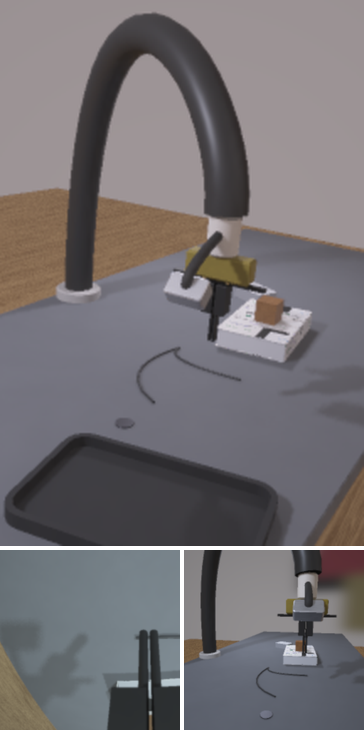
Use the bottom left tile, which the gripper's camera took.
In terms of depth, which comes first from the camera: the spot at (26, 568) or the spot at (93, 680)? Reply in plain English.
The spot at (26, 568), it seems.

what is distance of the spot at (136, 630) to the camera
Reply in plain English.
Looks like 258 mm.

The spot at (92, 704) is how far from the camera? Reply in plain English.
Somewhere near 430 mm.

